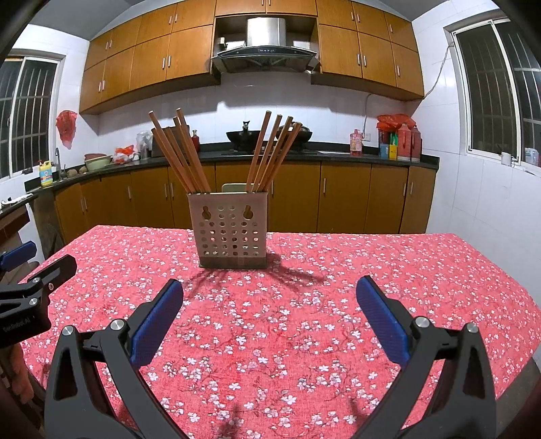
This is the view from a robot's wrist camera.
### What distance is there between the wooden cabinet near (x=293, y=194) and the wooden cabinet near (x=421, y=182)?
About 117.9 centimetres

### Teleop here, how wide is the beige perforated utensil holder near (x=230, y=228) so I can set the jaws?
About 12.8 centimetres

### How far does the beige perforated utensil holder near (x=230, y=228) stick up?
About 13.6 centimetres

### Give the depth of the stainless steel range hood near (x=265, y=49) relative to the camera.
About 122.3 centimetres

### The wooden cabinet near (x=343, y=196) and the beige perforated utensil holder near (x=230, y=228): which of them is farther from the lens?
The wooden cabinet

